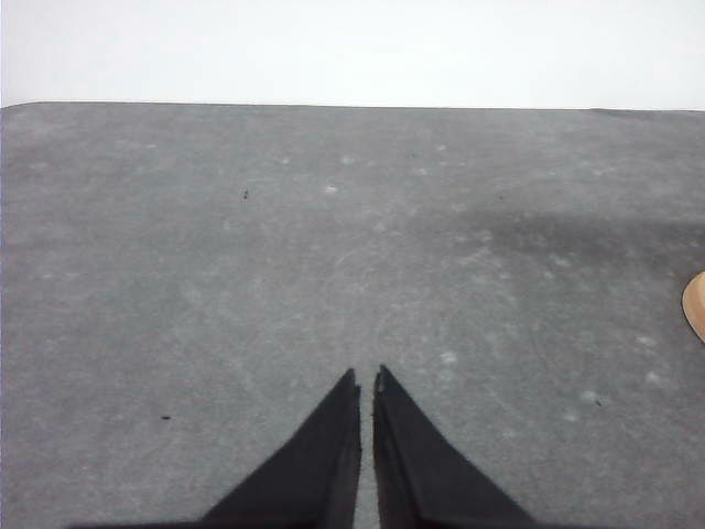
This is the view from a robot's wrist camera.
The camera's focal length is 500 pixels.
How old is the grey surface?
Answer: Can't tell from the photo.
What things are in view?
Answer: A grey mottled surface, two dark gripper fingers, part of a tan rounded object and a white background.
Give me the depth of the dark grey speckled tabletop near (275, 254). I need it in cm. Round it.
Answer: 38 centimetres
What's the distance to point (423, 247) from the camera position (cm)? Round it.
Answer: 39 centimetres
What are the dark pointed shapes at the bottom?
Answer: The gripper's fingers.
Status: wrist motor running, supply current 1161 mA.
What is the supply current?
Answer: 1161 mA.
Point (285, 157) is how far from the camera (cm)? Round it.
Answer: 54 centimetres
